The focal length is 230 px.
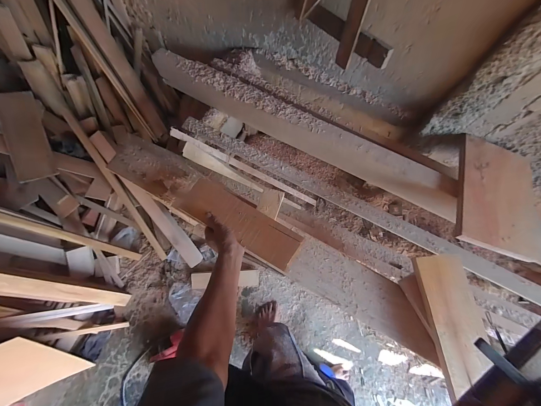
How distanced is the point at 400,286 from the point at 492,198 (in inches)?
14.77

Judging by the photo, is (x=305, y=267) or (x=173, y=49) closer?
(x=305, y=267)

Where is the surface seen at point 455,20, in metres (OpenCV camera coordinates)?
(0.453, -0.448, 0.563)

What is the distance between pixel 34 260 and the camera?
1125 millimetres

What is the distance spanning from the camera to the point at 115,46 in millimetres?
1011

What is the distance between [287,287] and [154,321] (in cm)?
71.6

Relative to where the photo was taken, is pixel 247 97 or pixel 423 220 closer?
pixel 247 97

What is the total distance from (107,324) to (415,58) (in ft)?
5.588

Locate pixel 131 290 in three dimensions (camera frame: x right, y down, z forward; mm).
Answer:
(-740, 464, 1222)

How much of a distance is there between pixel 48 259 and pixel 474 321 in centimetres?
172.5

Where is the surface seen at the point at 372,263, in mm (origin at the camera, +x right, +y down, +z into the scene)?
(331, 196, 741)

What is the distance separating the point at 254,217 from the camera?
0.597 m

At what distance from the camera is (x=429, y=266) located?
0.583m

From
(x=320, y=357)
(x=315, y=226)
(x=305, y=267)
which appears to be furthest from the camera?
(x=320, y=357)

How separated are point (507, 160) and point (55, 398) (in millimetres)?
2070

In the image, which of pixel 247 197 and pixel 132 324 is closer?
pixel 247 197

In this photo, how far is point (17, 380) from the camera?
1.016 metres

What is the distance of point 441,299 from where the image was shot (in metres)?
0.571

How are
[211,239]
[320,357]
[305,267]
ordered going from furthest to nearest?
[320,357] → [305,267] → [211,239]

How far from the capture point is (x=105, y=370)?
111.4cm

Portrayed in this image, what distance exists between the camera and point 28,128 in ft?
3.437

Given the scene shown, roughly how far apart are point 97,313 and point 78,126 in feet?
3.098

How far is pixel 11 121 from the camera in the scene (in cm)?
101.8
